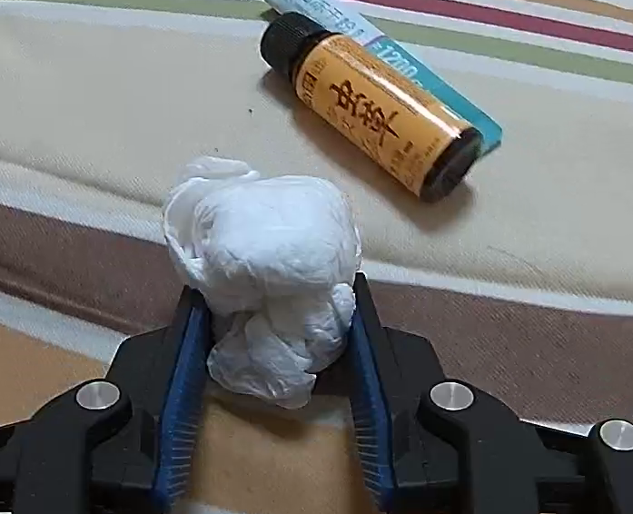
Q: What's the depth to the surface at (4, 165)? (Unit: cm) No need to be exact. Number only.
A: 15
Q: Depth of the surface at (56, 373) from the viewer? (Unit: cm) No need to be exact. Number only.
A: 12
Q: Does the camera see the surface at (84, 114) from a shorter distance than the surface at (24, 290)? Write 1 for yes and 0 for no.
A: 0
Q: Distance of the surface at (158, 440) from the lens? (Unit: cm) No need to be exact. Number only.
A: 8
